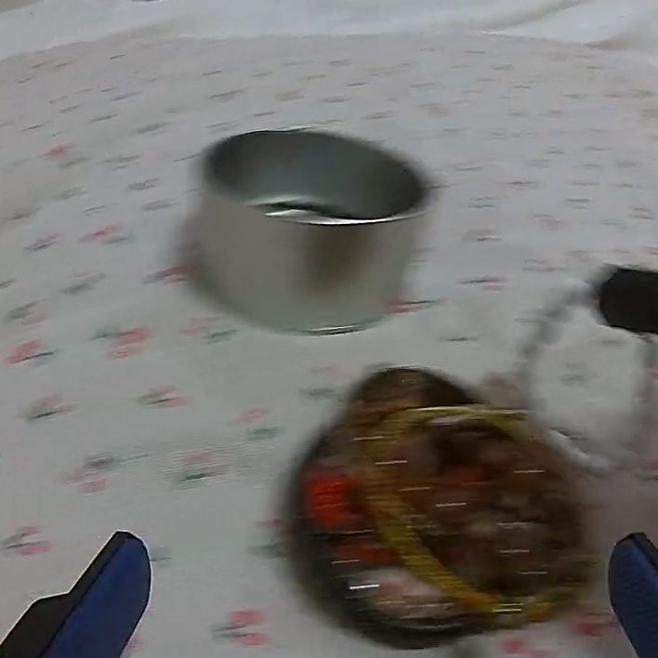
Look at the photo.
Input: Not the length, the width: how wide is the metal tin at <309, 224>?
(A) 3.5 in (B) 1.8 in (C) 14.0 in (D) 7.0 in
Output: (A)
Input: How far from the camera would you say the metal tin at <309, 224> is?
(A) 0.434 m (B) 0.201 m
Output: (B)
